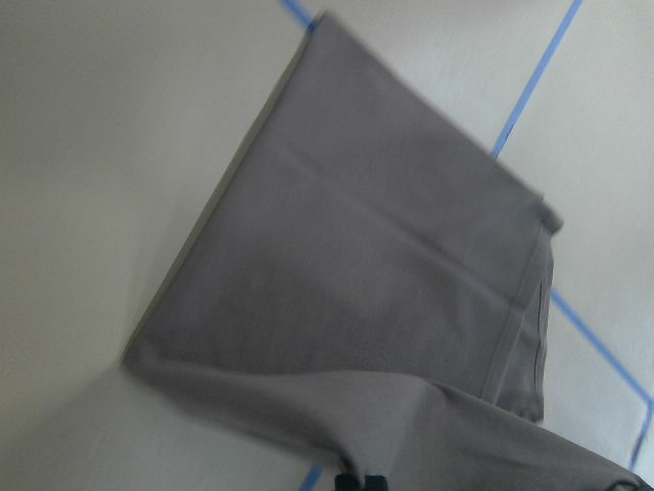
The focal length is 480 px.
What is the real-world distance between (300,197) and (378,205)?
6.9 centimetres

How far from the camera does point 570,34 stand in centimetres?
49.9

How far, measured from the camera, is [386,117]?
38.5 cm

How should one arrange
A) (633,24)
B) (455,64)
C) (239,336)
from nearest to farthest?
(239,336) → (455,64) → (633,24)

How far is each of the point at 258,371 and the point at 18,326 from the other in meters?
0.148

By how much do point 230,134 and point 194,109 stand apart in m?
0.028

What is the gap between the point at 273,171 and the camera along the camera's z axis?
33.9cm

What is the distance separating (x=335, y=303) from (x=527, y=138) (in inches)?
10.36

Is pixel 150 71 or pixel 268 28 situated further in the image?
pixel 268 28

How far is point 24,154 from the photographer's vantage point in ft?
0.876

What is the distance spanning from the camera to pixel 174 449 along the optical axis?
0.307 meters

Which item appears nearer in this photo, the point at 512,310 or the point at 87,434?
the point at 87,434

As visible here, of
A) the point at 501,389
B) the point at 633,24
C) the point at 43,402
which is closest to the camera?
the point at 43,402

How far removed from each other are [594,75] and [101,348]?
0.549 m

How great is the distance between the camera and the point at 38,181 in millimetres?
270

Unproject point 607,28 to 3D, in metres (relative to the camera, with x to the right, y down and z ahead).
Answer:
(0.315, -0.247, 0.531)

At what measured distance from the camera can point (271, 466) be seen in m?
0.340

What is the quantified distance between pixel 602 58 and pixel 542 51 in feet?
0.338

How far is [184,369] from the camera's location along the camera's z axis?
0.308 metres

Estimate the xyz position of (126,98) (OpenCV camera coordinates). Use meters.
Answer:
(-0.124, -0.092, 0.293)

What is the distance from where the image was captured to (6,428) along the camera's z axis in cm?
26.3

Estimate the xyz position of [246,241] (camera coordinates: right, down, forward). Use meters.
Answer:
(-0.056, -0.004, 0.331)

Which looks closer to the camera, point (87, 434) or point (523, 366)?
point (87, 434)
